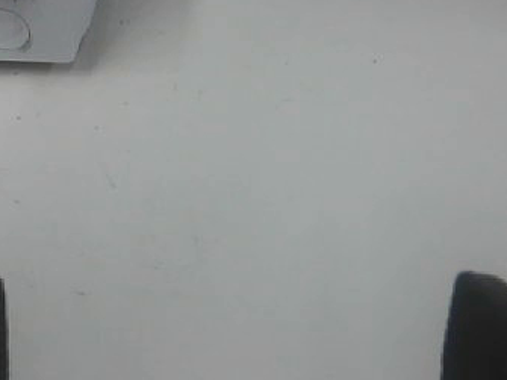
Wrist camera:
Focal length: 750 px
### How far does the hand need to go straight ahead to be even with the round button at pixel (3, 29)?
Approx. 416 mm.

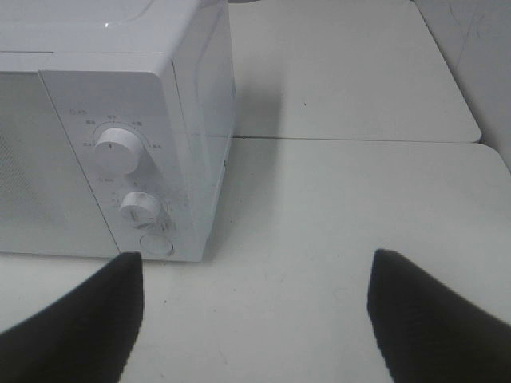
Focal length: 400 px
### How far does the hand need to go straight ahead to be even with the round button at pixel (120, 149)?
Approx. 208 mm.

